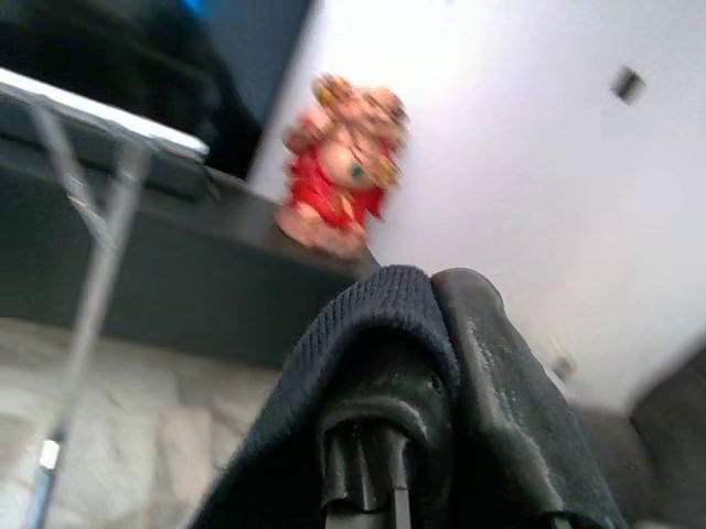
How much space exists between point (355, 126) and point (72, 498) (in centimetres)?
101.6

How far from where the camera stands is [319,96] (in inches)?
45.52

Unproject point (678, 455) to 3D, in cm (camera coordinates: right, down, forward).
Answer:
(61.6, 37.0, 84.1)

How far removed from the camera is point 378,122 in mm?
1162

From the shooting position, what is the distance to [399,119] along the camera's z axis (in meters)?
1.25

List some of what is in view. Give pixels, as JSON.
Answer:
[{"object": "dark knitted garment", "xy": [296, 388]}]

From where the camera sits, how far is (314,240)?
3.705 feet

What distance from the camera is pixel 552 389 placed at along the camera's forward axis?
0.268 feet

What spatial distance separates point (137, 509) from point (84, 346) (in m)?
0.45

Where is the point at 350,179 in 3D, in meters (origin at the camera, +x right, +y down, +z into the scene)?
(-0.006, -0.206, 1.142)

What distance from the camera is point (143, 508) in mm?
900

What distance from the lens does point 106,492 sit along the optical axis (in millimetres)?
896

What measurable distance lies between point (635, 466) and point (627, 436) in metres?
0.06

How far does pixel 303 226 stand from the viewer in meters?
1.10
